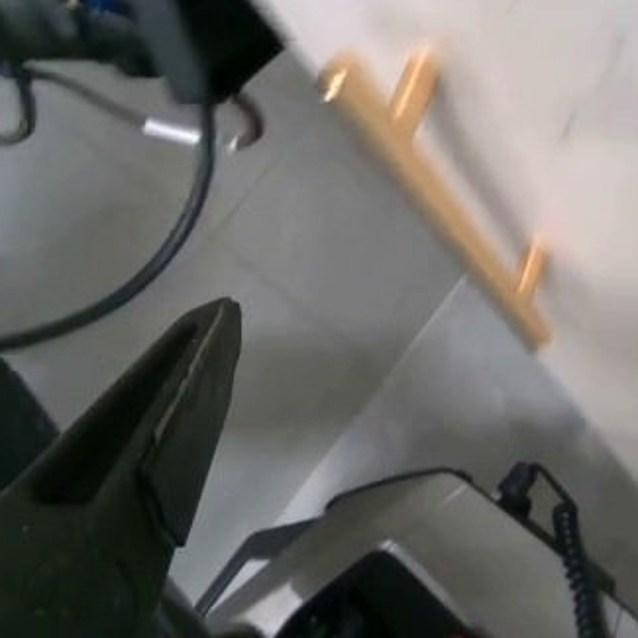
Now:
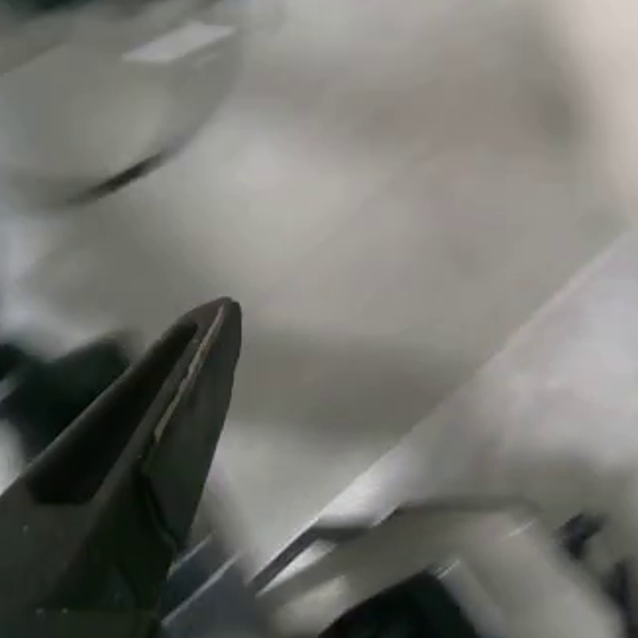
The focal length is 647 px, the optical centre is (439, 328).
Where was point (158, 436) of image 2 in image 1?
on the gripper
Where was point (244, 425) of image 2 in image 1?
hidden
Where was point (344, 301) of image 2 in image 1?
hidden
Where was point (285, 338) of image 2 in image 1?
hidden
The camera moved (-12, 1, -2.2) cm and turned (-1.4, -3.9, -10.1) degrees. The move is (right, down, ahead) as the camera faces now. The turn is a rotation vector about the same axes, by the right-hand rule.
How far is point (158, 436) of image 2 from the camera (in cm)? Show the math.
In image 1: it moves with the camera, so can't triangulate
Depth ≈ 10.7 cm
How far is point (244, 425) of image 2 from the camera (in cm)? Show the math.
In image 1: hidden, so can't triangulate
Depth ≈ 85.7 cm
